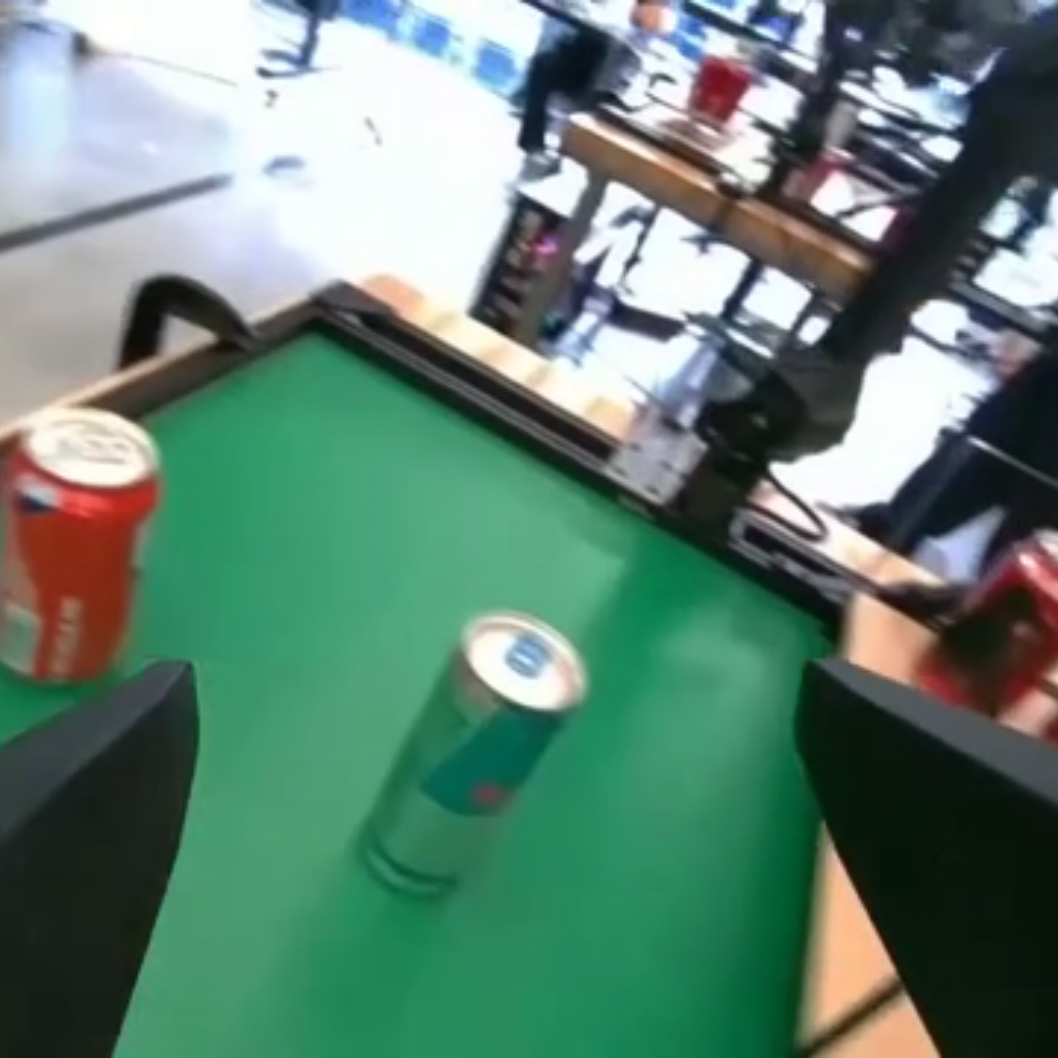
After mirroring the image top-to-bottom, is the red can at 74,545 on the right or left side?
left
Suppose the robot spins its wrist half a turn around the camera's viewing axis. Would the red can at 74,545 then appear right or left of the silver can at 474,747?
right
